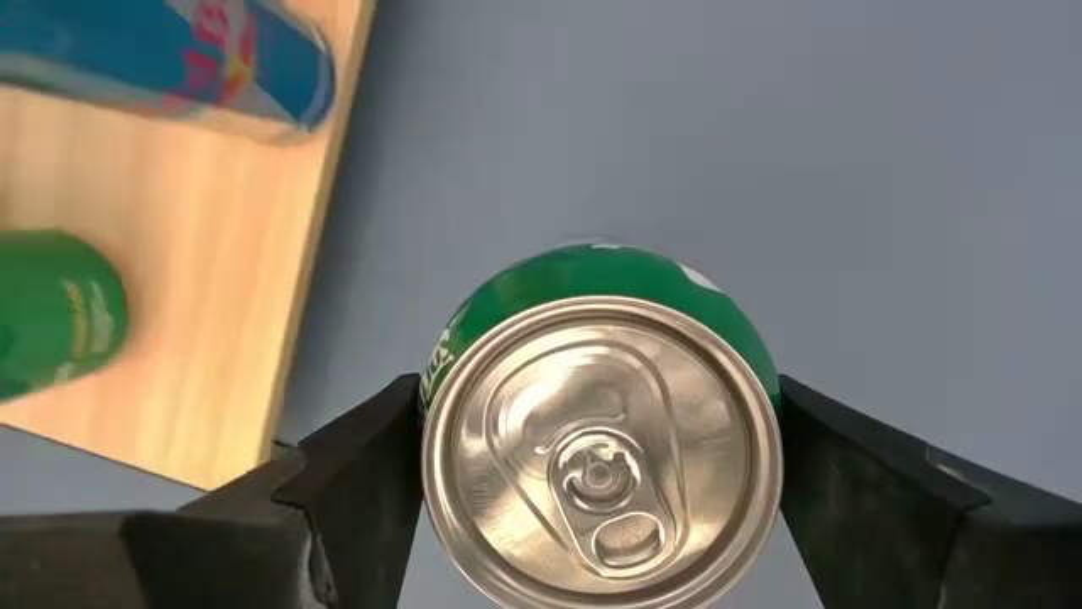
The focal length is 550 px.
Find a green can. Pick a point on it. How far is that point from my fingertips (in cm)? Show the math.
Where the fingertips would meet: pixel (596, 406), depth ≈ 11.0 cm
Green can: pixel (49, 313), depth ≈ 19.1 cm
Ahead = object depth - fingertip depth = 19.1 - 11.0 = 8.1 cm
Right of the fingertips ≈ -18.5 cm
Down from the fingertips ≈ -1.8 cm
Straight-line distance = sqrt(ahead^2 + right^2 + down^2) = sqrt(8.1^2 + (-18.5)^2 + (-1.8)^2) = 20.3 cm
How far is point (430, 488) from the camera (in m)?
0.074
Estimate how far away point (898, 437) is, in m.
0.077
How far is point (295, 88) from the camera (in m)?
0.178
